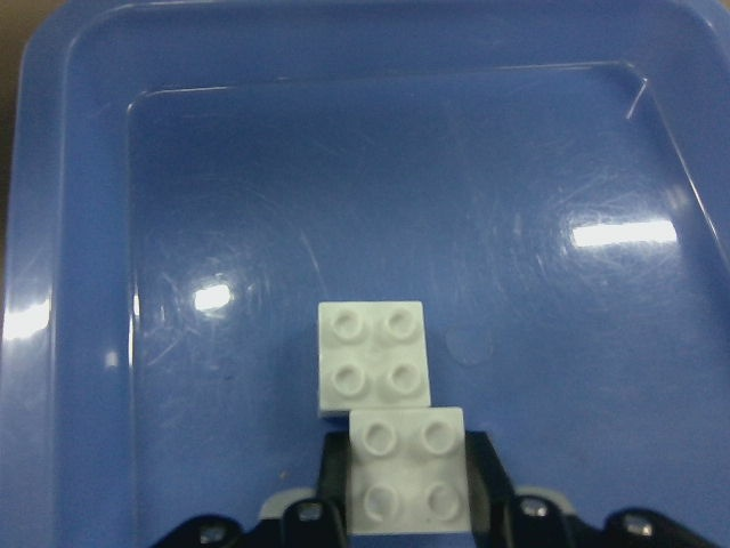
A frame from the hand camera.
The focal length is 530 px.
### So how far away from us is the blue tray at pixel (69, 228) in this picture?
15.6 centimeters.

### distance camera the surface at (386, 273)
18.6 centimeters.

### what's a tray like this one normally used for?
it's normally used for holding or carrying small items.

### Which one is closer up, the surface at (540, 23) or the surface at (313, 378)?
The surface at (313, 378).

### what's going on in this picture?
a black gripper has its fingers around a white toy brick with four studs, right next to another white brick in a shiny, scratched blue tray.

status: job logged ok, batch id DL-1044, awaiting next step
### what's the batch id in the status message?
the batch id is DL-1044.

